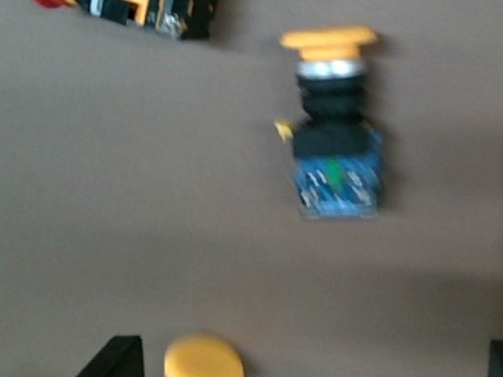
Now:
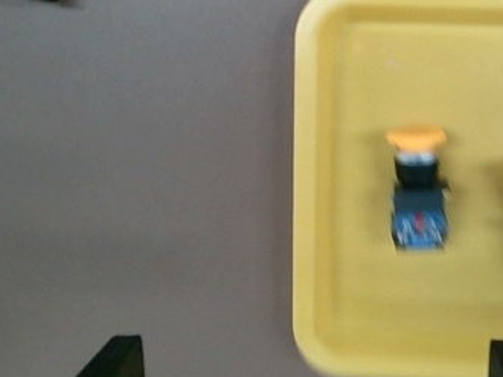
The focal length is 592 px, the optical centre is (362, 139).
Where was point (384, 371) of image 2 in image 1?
out of view
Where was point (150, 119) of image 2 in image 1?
[337, 215]
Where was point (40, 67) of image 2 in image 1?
[179, 134]
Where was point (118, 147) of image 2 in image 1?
[287, 251]
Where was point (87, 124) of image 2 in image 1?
[244, 217]
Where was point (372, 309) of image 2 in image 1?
out of view
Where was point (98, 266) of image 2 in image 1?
out of view
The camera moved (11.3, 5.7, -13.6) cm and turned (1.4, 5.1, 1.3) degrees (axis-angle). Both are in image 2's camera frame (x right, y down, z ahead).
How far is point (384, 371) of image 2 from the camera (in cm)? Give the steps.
In image 1: out of view, so can't triangulate
Depth ≈ 40.7 cm
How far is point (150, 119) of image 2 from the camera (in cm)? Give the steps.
In image 1: (337, 215)
Lens distortion: small
Corrected for the turn = (337, 215) rotated by (-1.4, -5.1, -1.3) degrees = (286, 232)
Parallax in x = 286 − 150 = 136 px
Pixels from centre = 286 − 362 = -76 px
Depth = (focal length × move right − pixels from centre × move ahead) ÷ parallax = (592 × 11.3 − (-76) × (-13.6)) ÷ 136 = (6689.6 − 1033.6) ÷ 136 = 5656 ÷ 136 = 41.6 cm
